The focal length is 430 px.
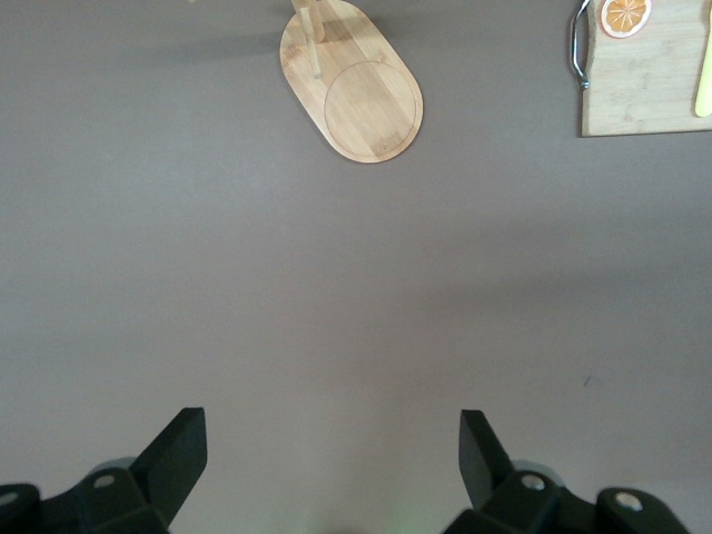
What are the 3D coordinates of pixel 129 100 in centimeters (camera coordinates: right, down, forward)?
(-31.0, -23.1, 57.7)

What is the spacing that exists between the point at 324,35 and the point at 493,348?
48.8 centimetres

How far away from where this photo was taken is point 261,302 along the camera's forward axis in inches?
24.58

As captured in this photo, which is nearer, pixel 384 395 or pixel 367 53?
pixel 367 53

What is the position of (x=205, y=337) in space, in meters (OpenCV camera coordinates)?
(-0.228, 0.097, 0.636)

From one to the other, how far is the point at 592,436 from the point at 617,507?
0.668 metres

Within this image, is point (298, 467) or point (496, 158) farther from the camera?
point (298, 467)

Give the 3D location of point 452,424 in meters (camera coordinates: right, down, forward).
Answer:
(0.141, 0.232, 0.655)

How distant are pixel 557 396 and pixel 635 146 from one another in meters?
0.371

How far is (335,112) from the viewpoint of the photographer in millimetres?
569

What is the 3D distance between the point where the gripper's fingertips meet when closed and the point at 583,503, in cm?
8.9

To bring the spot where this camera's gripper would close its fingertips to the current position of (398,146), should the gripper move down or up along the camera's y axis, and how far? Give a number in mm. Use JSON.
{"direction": "up", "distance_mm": 230}

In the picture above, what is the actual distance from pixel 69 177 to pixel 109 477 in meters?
0.624

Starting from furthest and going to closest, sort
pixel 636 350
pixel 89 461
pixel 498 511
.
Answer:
pixel 89 461 > pixel 636 350 > pixel 498 511

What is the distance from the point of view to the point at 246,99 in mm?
575

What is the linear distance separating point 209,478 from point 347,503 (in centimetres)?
22.2

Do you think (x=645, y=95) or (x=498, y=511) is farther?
(x=645, y=95)

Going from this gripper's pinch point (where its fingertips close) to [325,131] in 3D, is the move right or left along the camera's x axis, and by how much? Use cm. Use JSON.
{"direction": "left", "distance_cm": 3.5}

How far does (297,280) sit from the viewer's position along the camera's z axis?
24.32 inches

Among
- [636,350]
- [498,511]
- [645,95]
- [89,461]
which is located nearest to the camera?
[498,511]

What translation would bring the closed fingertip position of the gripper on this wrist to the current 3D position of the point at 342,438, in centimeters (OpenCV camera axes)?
(-1.7, 19.5, 49.8)

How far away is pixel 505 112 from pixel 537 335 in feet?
1.039

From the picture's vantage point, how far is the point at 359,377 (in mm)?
643

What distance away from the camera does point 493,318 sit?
0.624 metres

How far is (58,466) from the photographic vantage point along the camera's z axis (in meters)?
0.678

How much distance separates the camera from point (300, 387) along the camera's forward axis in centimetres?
64.8

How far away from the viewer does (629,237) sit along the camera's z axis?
0.600 m
